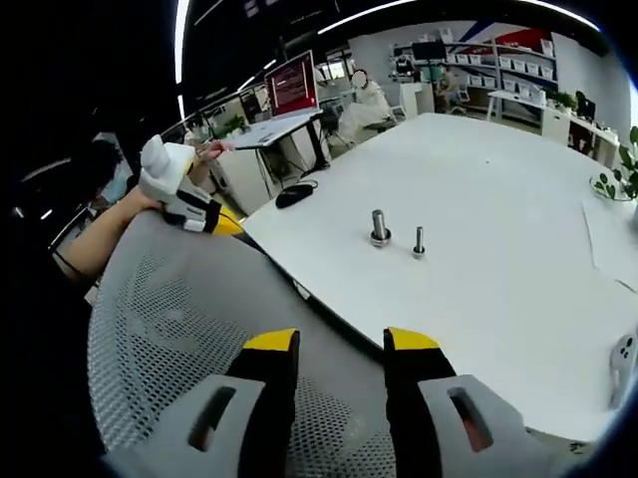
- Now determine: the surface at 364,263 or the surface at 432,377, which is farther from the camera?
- That would be the surface at 364,263.
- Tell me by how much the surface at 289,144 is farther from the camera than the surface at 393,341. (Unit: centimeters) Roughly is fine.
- By about 226 centimetres.
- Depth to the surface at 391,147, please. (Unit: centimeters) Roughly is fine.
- The surface at 391,147 sits about 70 centimetres away.
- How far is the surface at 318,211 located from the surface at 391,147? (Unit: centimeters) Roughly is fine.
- Looks like 41 centimetres.
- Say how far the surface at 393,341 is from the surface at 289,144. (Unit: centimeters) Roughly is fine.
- Roughly 262 centimetres in a straight line.
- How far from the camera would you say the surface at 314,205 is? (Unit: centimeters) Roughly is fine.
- Around 53 centimetres.
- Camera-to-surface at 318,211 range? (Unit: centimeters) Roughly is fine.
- 51 centimetres from the camera.
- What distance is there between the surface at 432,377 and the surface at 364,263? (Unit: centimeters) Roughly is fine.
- Around 29 centimetres.
